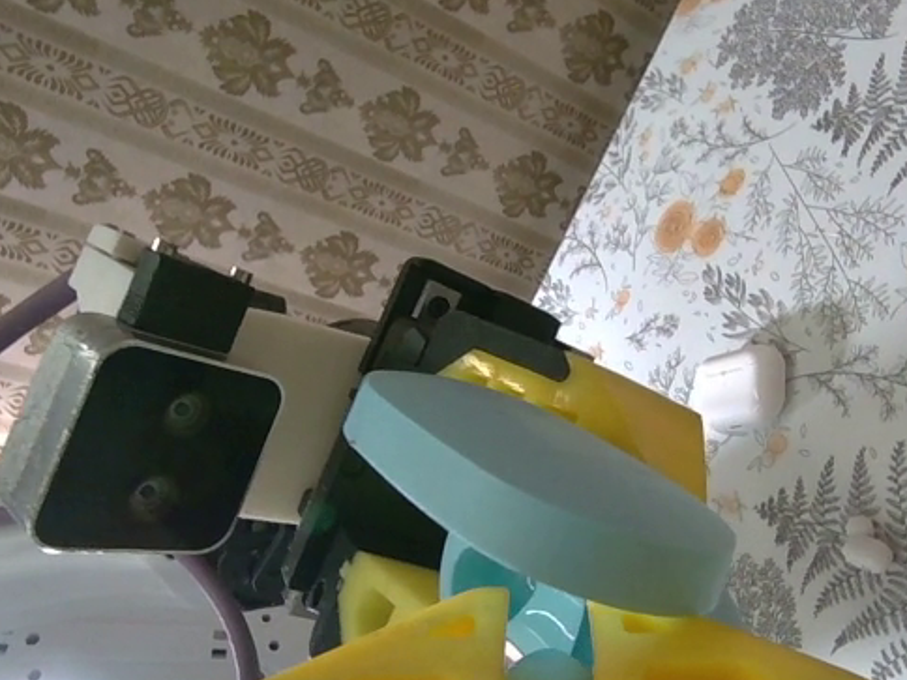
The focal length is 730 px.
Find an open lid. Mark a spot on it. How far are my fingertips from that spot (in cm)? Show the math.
Where the fingertips would meet: pixel (548, 622), depth: about 9.3 cm
Open lid: pixel (535, 495), depth: about 7.8 cm
Ahead = object depth - fingertip depth = 7.8 - 9.3 = -1.5 cm
Right of the fingertips: about -0.2 cm
Down from the fingertips: about -1.9 cm
Total distance = sqrt(ahead^2 + right^2 + down^2) = sqrt((-1.5)^2 + (-0.2)^2 + (-1.9)^2) = 2.4 cm
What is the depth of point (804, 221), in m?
0.43
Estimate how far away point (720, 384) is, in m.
0.41
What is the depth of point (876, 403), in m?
0.35
